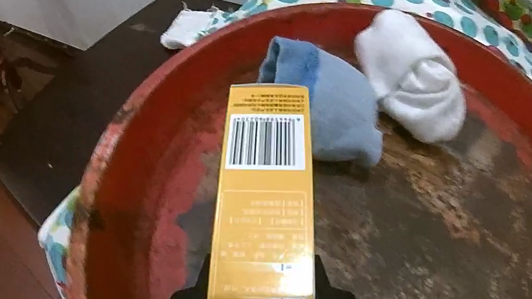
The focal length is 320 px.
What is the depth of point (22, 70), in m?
0.993
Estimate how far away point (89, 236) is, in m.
0.114
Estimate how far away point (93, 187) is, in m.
0.123
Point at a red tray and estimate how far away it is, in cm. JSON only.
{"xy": [489, 235], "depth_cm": 15.2}
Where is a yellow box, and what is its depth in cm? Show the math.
Location: (262, 232)
Endpoints: (216, 209), (312, 209)
Size in the image = 312 − 216 = 96 px
Real size ≈ 2.8 cm
Depth = focal length × real size / size in the image = 320 × 2.8 / 96 = 9.3 cm
